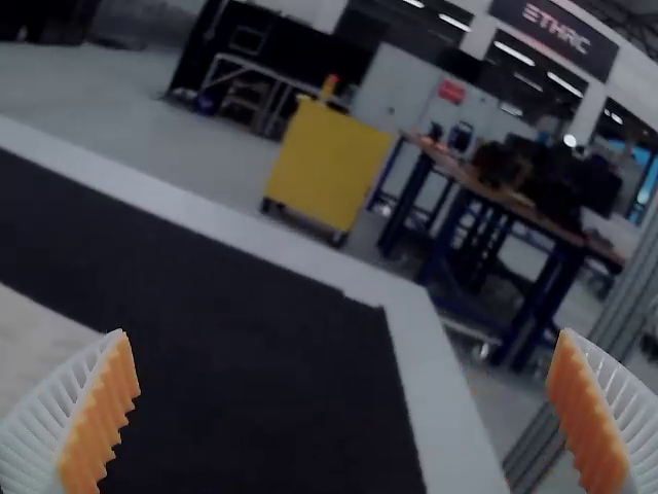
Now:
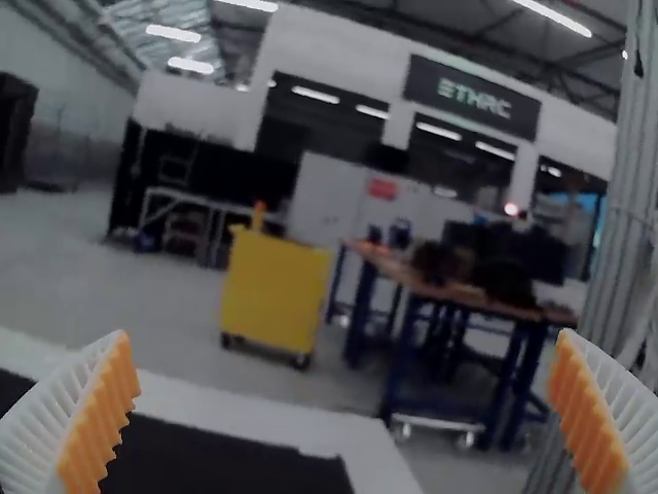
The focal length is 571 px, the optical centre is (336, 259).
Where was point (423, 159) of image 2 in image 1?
[493, 76]
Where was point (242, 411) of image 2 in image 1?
[289, 247]
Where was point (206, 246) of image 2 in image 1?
[263, 117]
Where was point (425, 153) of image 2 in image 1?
[496, 71]
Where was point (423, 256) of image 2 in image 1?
[485, 155]
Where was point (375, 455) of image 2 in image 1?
[418, 317]
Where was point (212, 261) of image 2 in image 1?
[266, 132]
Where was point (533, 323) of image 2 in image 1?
[573, 248]
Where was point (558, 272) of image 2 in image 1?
[609, 204]
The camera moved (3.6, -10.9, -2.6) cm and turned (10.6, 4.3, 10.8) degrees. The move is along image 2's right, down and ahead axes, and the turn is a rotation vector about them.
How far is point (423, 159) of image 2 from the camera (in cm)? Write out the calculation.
Same point in image 1: (493, 76)
Lens distortion: too large to triangulate
Depth by eye ≈ 791.0 cm
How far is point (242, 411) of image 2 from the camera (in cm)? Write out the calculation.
Same point in image 1: (289, 247)
Lens distortion: too large to triangulate
Depth by eye ≈ 114.7 cm
